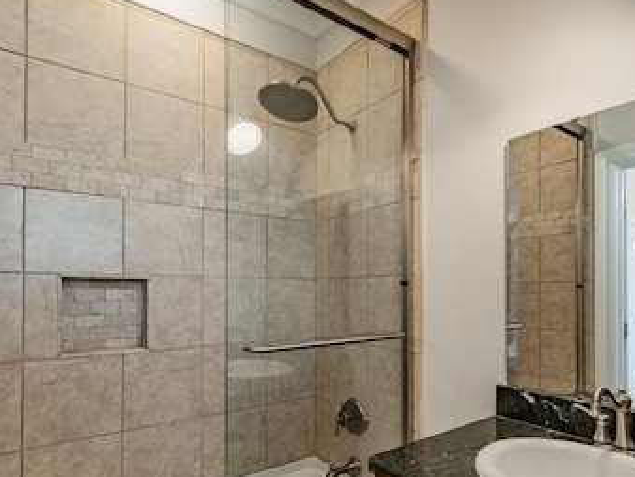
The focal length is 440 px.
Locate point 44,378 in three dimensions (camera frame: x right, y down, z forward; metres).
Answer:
(-0.97, 0.52, 1.63)

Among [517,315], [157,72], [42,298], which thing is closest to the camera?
[517,315]

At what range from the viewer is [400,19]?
6.30 ft

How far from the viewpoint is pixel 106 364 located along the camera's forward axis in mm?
1743

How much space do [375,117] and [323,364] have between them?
1.05m

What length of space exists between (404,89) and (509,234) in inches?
31.4

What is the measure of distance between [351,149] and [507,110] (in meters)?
0.64

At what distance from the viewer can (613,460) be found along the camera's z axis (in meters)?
0.96

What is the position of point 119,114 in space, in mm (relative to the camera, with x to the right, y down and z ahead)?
(-762, -470, 1893)

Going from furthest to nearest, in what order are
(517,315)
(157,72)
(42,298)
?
(157,72)
(42,298)
(517,315)

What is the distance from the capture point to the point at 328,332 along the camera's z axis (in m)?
1.76

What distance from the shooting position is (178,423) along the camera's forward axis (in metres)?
1.84

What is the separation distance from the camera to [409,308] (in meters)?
1.77

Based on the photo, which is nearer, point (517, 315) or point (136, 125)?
point (517, 315)

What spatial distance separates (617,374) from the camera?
1111 millimetres

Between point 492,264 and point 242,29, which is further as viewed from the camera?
point 242,29

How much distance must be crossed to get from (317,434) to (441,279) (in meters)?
0.83

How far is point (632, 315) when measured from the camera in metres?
1.12

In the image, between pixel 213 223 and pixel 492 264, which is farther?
pixel 213 223

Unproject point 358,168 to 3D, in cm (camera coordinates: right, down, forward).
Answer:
(19, -28, 187)

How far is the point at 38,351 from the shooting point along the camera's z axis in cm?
164

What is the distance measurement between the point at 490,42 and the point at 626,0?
432 millimetres

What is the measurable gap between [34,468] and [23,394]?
0.27 m
